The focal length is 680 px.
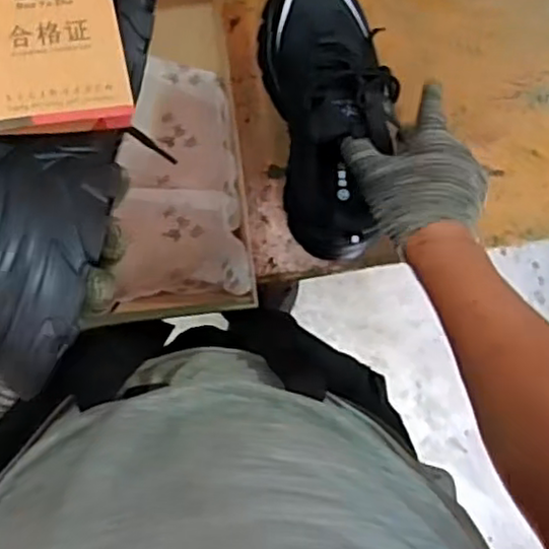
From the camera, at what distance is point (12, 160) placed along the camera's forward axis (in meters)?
0.320

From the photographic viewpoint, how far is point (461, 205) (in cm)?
55.6

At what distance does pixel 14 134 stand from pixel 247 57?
15.69 inches

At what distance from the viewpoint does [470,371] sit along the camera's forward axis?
49.0 centimetres

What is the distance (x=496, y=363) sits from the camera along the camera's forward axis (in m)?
0.462

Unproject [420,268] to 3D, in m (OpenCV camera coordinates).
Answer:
(0.113, -0.006, 0.533)

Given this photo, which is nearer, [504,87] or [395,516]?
[395,516]

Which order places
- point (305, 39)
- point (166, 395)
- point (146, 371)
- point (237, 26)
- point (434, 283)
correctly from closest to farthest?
point (166, 395) < point (146, 371) < point (434, 283) < point (305, 39) < point (237, 26)

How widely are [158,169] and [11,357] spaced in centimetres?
38.2

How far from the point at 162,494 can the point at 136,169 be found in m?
0.391

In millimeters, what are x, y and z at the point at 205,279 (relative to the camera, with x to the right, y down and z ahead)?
(-68, 4, 681)

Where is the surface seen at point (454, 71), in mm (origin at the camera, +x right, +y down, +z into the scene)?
(186, -210, 691)

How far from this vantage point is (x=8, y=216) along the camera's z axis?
0.306m

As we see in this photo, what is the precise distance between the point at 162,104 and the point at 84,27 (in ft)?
1.116

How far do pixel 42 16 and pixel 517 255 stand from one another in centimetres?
143.8

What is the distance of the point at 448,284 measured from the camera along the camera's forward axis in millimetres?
506

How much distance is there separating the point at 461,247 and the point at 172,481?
0.275 m

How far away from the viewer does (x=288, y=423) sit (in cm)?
39.2

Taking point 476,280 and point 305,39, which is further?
point 305,39

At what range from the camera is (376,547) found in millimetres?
340

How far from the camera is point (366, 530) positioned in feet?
1.139

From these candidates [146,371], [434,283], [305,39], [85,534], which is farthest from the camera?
[305,39]

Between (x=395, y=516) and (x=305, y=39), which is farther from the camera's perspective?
(x=305, y=39)
